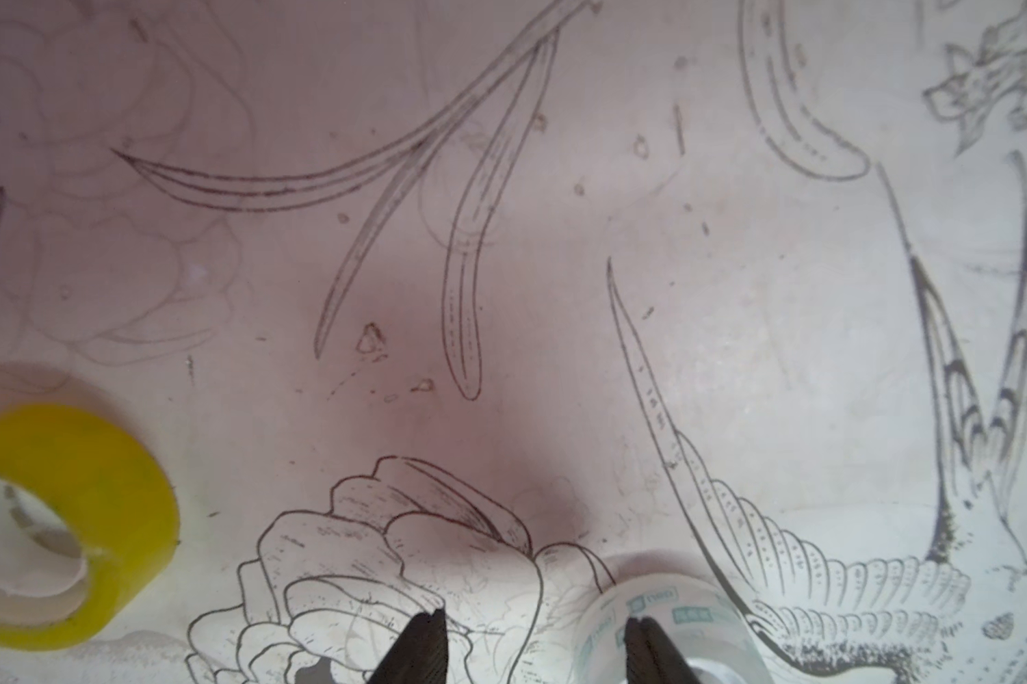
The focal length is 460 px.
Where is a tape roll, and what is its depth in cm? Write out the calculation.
Location: (73, 515)
Opposite edges: (40, 404), (40, 649)
Span in the image = 649 - 404 = 245 px
Physical span ≈ 5.0 cm
Distance from the camera = focal length × physical span / span in the image = 460 × 5.0 / 245 = 9.4 cm
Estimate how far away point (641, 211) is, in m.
0.09
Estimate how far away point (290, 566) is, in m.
0.12
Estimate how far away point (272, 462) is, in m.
0.11
